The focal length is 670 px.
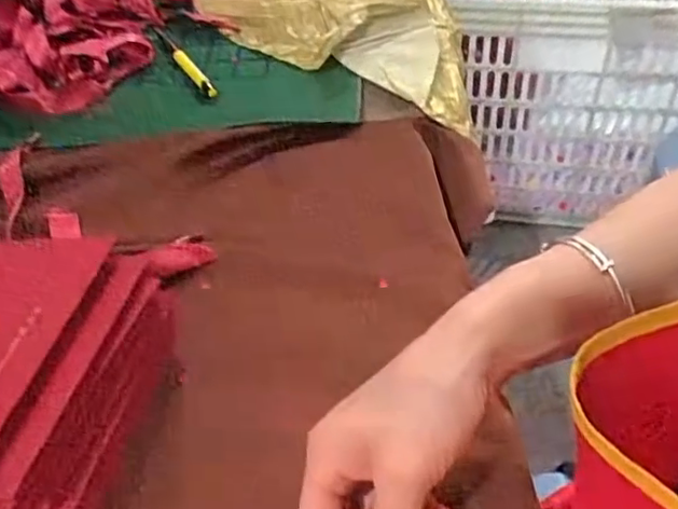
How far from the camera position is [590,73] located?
3.055 ft

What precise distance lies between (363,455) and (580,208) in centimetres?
98.2

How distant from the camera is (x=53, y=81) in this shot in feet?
1.927

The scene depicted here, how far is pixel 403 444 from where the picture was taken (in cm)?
27.5

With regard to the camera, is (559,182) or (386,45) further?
(559,182)

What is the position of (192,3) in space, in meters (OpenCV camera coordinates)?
(-0.145, -0.248, 0.662)

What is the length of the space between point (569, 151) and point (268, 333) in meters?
0.799

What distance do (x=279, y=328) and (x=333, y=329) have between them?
0.036 metres

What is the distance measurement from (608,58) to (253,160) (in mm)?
616

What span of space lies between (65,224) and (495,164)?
2.625 ft

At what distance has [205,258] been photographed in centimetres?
45.0

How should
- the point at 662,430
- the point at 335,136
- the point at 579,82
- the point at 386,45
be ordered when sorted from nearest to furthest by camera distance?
the point at 662,430 → the point at 335,136 → the point at 386,45 → the point at 579,82

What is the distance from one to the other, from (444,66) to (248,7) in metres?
0.208

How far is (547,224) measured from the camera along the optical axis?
1159 millimetres

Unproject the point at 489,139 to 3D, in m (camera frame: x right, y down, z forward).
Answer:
(0.243, -0.185, 1.077)

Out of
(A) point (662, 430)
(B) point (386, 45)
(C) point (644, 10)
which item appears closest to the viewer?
(A) point (662, 430)

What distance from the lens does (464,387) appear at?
0.904 feet

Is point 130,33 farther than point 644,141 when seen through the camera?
No

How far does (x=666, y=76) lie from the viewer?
0.945 meters

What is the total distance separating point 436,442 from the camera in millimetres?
274

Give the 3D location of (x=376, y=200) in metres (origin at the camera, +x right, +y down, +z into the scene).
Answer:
(0.028, -0.040, 0.490)

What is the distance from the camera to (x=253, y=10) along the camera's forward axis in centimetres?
64.6

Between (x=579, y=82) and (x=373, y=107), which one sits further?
(x=579, y=82)
